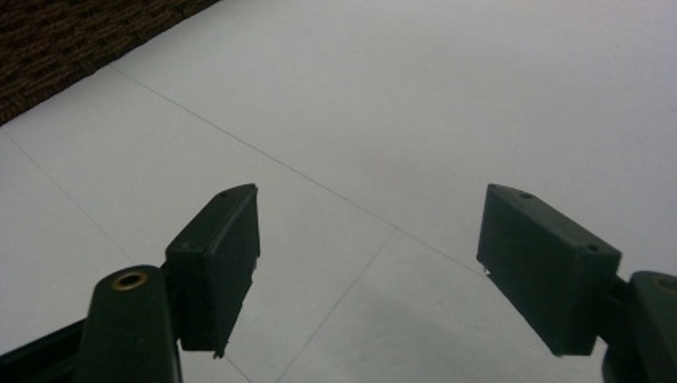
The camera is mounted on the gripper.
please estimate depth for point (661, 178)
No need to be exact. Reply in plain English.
The camera is 17 cm from point (661, 178).
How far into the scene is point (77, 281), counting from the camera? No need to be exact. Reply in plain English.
I'd estimate 17 cm.
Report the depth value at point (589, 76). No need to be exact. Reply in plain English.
Maybe 23 cm.
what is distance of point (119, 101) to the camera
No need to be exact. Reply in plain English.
It's 26 cm away.
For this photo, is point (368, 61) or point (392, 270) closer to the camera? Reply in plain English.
Point (392, 270), I think.
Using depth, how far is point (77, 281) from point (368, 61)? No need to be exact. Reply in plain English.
That's roughly 23 cm.
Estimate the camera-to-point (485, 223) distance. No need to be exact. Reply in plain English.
10 cm.
